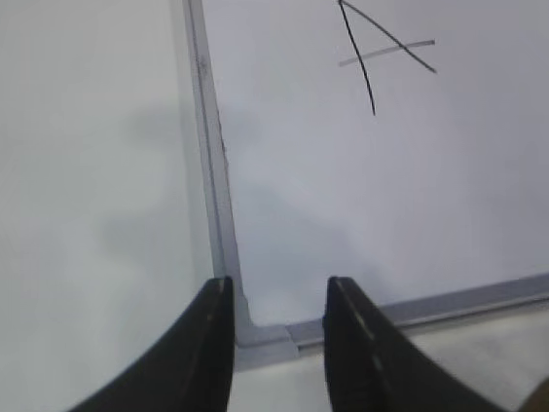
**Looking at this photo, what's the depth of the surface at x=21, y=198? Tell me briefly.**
Estimated at 0.382 m.

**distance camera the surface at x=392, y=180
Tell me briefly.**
0.353 m.

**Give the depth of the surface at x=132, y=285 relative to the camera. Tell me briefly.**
Close to 0.340 m.

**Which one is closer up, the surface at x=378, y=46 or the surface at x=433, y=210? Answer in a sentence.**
It's the surface at x=433, y=210.

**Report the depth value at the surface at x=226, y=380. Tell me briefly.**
Around 0.110 m.

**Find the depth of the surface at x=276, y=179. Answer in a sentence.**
The surface at x=276, y=179 sits about 0.364 m away.

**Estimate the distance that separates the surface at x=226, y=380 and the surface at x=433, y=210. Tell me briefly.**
About 0.263 m apart.

